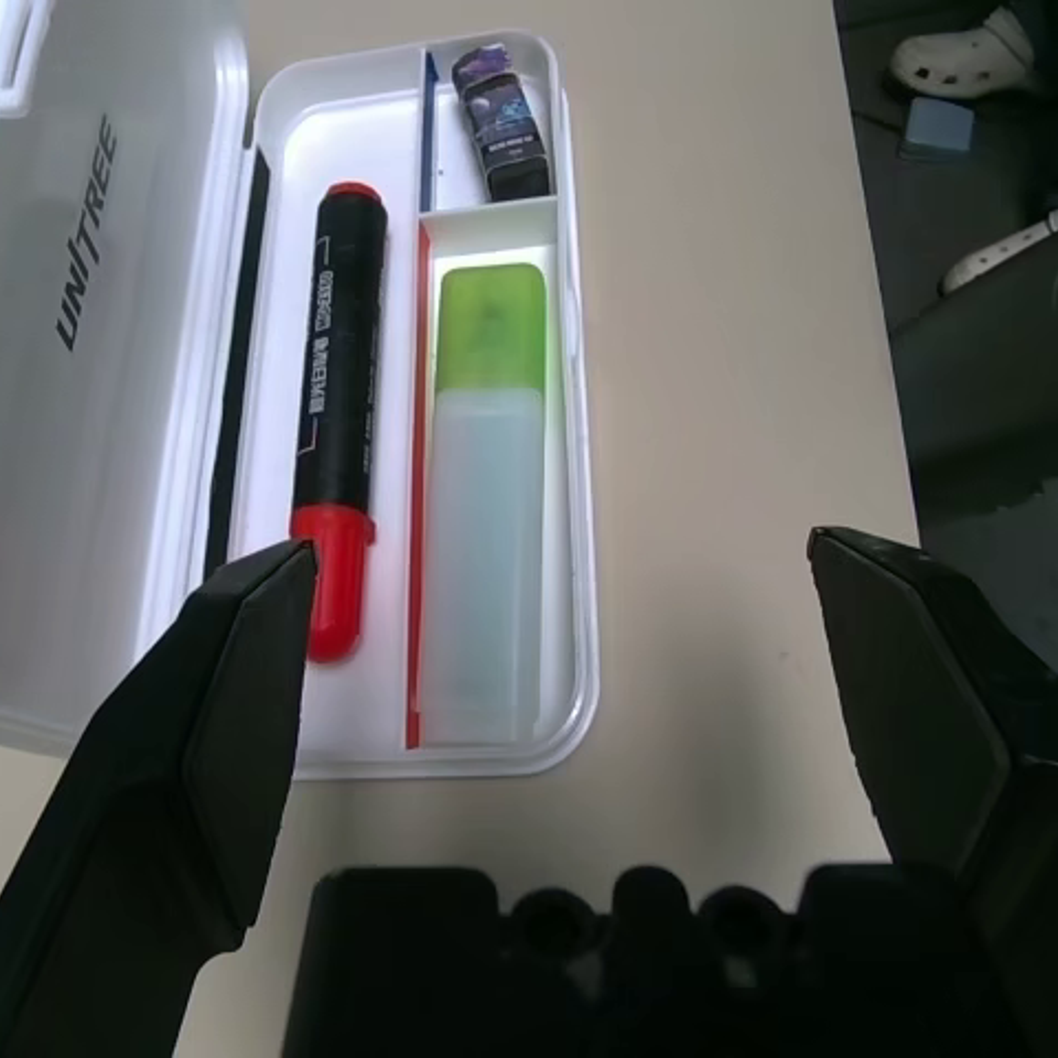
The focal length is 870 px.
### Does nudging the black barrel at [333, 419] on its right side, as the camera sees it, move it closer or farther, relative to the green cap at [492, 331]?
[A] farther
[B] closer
[A]

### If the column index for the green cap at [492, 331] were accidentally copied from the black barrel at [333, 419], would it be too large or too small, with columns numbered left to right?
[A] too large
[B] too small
[B]

